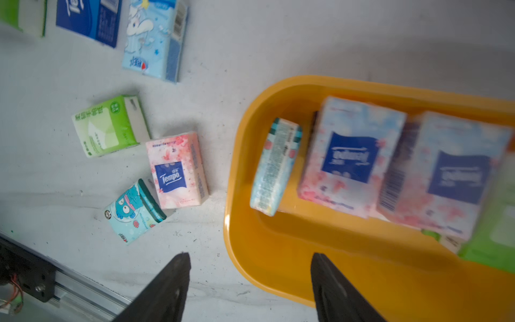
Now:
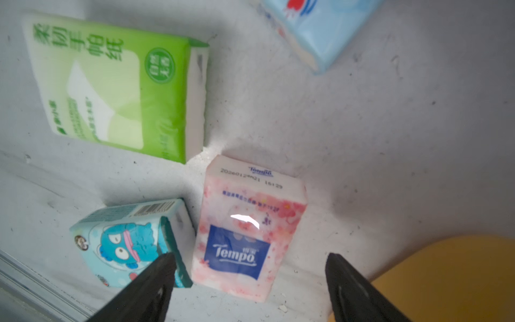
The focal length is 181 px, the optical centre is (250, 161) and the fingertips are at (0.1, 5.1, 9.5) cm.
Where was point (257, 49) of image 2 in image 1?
[155, 88]
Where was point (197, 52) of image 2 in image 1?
[129, 98]
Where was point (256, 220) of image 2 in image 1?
[169, 152]
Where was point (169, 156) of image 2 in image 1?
[129, 142]
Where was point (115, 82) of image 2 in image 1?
[103, 121]
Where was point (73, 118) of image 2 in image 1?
[92, 144]
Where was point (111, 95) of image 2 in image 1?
[102, 127]
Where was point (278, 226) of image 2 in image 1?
[179, 150]
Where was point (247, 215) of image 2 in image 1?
[165, 151]
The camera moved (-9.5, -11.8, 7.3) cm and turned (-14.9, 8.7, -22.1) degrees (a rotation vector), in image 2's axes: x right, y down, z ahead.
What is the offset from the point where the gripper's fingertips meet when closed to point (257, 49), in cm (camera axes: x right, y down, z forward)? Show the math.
In image 1: (155, 88)
Lens distortion: small
Without the rotation = (155, 88) rotated by (14.9, -8.7, 22.1) degrees = (150, -34)
Shift in x = 150 - 257 = -107 px
Pixels from centre = 150 - 250 = -100 px
Depth = (focal length * move right - pixels from centre * move ahead) / shift = (181 * (-9.5) - (-100) * 7.3) / (-107) = (-1719.5 - (-730)) / (-107) = -989.5 / (-107) = 9.2 cm
Right of the camera ~ 0.4 cm
Down from the camera ~ -5.3 cm
Offset = (right, down, depth) - fingertips = (0.4, -5.3, 9.2) - (0.1, 5.1, 9.5) = (0.3, -10.4, -0.3) cm
Between the fingers? no
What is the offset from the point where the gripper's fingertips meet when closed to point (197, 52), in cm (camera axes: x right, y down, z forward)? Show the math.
In image 1: (129, 98)
Lens distortion: small
Without the rotation = (129, 98) rotated by (14.9, -8.7, 22.1) degrees = (111, -38)
Shift in y = -38 - 52 = -90 px
Pixels from centre = -38 - 161 = -199 px
Depth = (focal length * move down - pixels from centre * move ahead) / shift = (181 * (-11.8) - (-199) * 7.3) / (-90) = (-2135.8 - (-1452.7)) / (-90) = -683.1 / (-90) = 7.6 cm
Right of the camera ~ -2.2 cm
Down from the camera ~ -4.3 cm
Offset = (right, down, depth) - fingertips = (-2.2, -4.3, 7.6) - (0.1, 5.1, 9.5) = (-2.3, -9.4, -1.9) cm
Between the fingers? no
